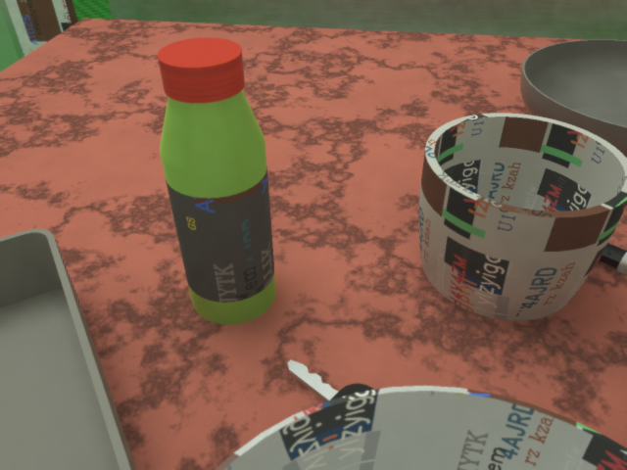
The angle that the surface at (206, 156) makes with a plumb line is 18°.
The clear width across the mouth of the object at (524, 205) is 82 mm.
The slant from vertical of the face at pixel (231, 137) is 18°.
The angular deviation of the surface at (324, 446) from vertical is 13°.
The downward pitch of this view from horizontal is 39°.
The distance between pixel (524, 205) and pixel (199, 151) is 190 mm.
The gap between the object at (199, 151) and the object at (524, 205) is 72 mm.
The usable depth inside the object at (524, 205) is 59 mm.
